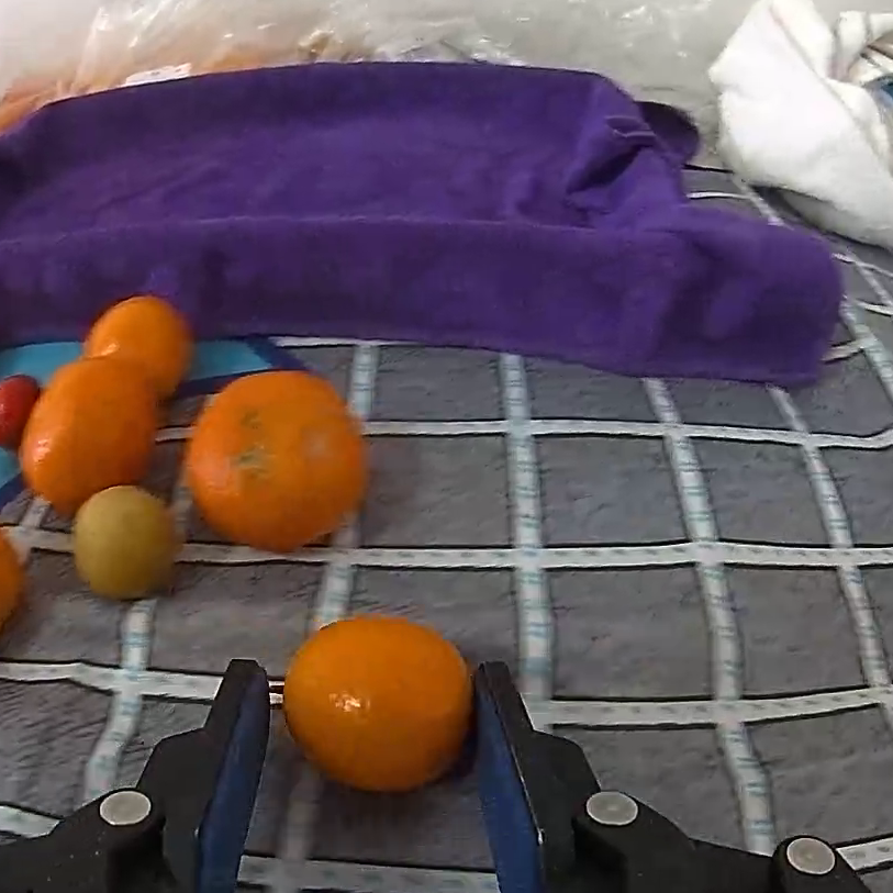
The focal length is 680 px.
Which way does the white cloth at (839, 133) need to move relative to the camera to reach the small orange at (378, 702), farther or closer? closer
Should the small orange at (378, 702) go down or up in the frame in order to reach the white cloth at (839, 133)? up
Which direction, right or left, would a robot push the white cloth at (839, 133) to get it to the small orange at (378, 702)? left
